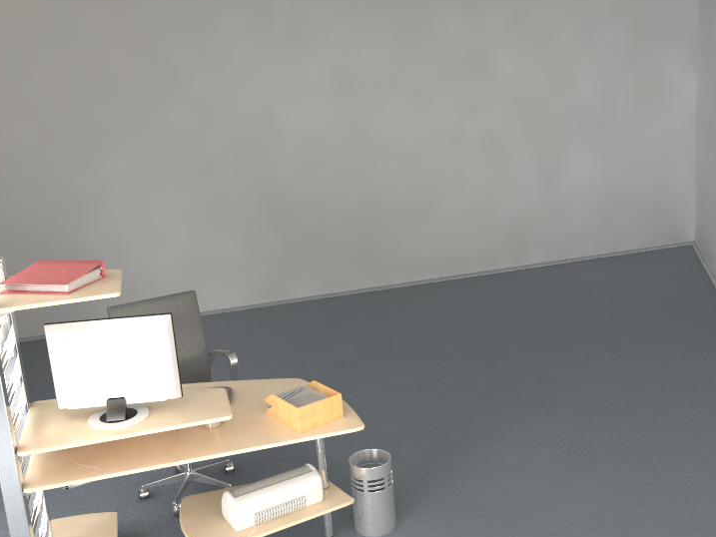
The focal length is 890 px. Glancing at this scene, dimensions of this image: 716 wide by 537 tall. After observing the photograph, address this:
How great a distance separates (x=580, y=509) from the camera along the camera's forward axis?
4.41 meters

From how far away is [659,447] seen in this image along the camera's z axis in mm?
4963

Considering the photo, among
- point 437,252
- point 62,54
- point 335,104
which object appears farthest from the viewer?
point 437,252

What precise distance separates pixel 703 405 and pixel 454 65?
13.7ft

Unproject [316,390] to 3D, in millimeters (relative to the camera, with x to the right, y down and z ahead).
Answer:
(-192, 564, 4109)

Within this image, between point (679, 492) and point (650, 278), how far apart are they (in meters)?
4.02

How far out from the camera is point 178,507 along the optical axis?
4.70m

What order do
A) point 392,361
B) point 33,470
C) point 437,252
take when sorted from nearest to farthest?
1. point 33,470
2. point 392,361
3. point 437,252

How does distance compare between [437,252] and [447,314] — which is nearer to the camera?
[447,314]

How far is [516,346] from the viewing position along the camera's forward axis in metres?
6.74

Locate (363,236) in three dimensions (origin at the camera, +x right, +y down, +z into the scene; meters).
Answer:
(0.06, -0.31, 8.46)

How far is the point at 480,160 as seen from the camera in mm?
8571

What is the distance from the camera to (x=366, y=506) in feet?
14.2

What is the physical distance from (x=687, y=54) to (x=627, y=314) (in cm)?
322

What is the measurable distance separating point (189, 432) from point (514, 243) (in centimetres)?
551

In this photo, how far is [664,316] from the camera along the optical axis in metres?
7.12

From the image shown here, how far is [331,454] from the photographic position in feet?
17.2

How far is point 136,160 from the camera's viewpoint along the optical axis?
308 inches

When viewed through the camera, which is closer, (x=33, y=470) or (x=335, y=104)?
(x=33, y=470)

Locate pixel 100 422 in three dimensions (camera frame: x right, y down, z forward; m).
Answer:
(-1.06, 0.64, 3.72)

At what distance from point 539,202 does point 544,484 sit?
15.1ft

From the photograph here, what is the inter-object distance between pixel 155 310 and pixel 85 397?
124 cm
